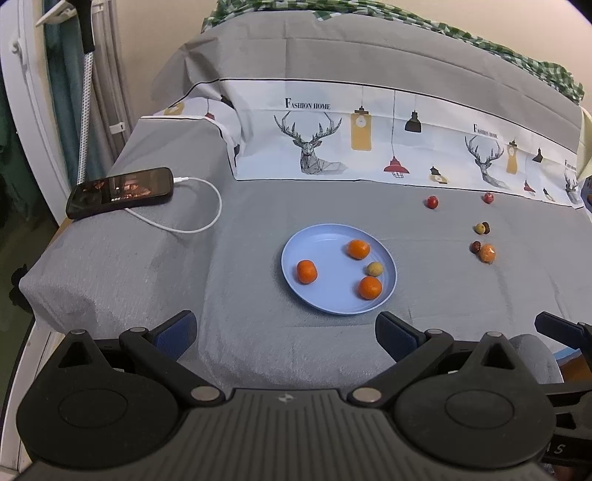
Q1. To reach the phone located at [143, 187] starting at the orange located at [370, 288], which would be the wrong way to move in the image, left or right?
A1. right

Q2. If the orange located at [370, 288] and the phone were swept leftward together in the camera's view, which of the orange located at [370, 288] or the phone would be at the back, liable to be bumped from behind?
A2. the orange

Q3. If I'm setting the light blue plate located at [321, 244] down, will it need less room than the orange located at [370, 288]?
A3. no

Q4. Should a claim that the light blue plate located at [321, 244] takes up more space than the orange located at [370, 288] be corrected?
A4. no

